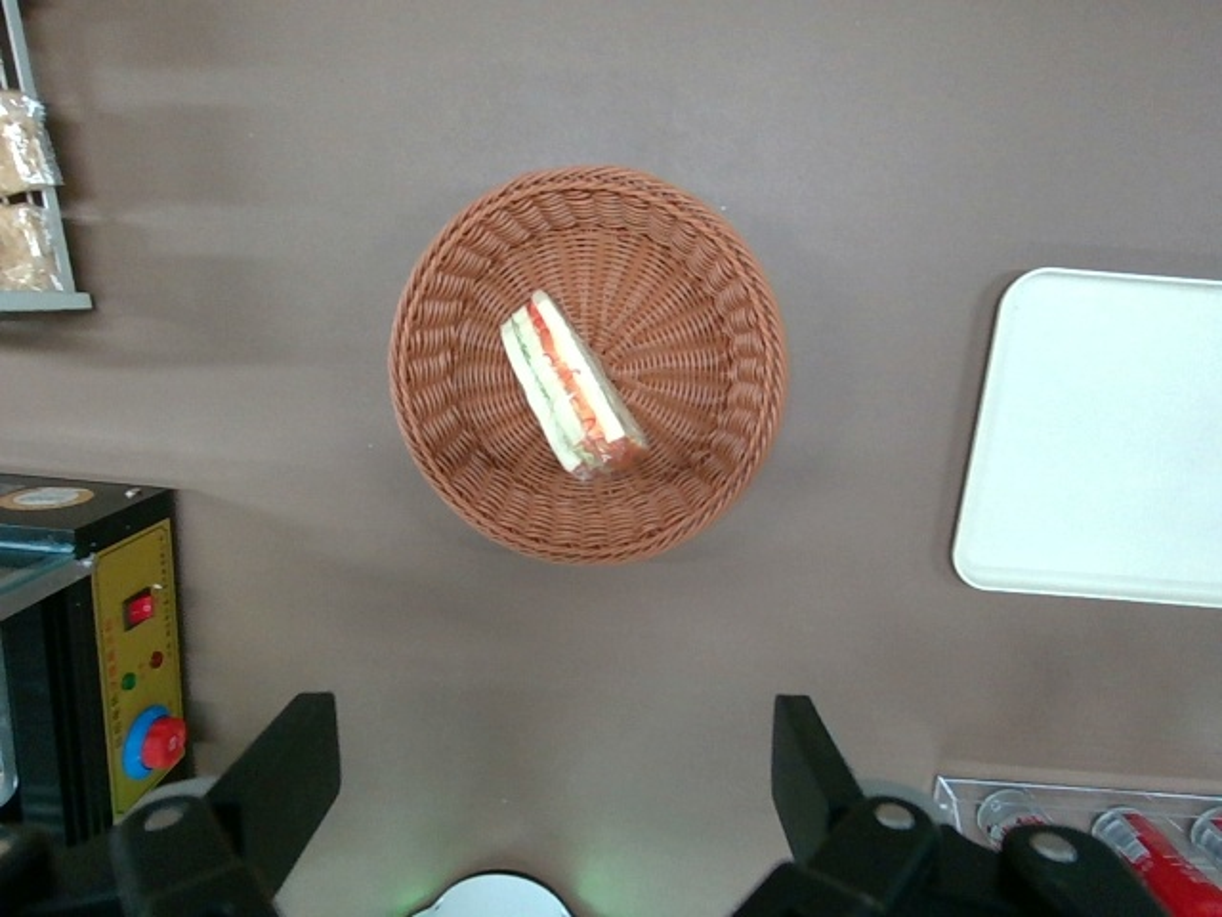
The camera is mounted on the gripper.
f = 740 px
Question: At which pixel can you see any tray, and how far away, in mm?
Answer: (1098, 436), 599 mm

Question: Find a sandwich. Give the pixel, then the depth in mm.
Answer: (568, 388), 502 mm

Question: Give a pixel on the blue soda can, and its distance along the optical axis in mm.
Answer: I can't spot any blue soda can.

